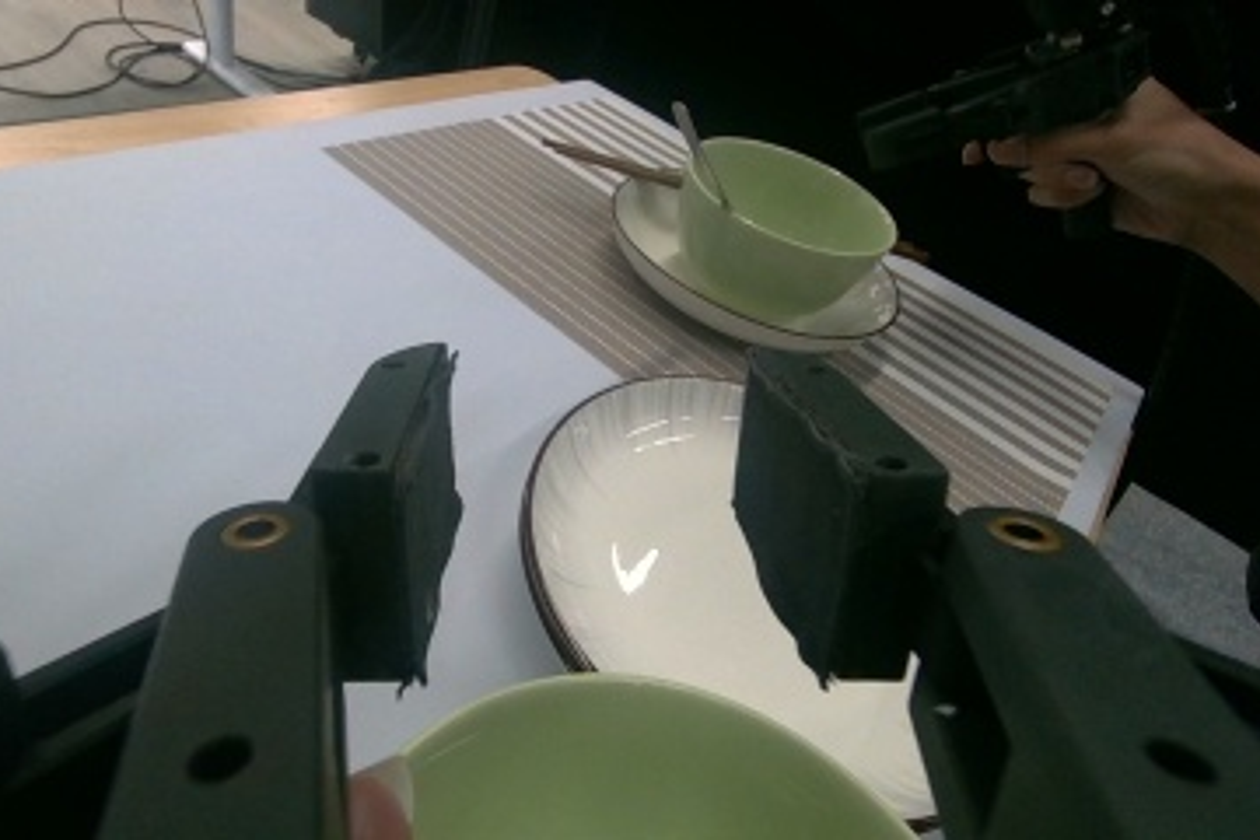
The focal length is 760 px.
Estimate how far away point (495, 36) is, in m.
1.615
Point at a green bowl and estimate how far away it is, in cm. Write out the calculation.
Location: (593, 757)
Edges: (404, 755), (820, 755)
Span in the image = 820 - 404 = 416 px
True span ≈ 8.4 cm
Distance = focal length * true span / span in the image = 760 * 8.4 / 416 = 15.3 cm
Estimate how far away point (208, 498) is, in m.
0.270
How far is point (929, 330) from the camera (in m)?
0.495
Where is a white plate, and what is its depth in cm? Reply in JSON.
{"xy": [638, 568], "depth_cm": 27.8}
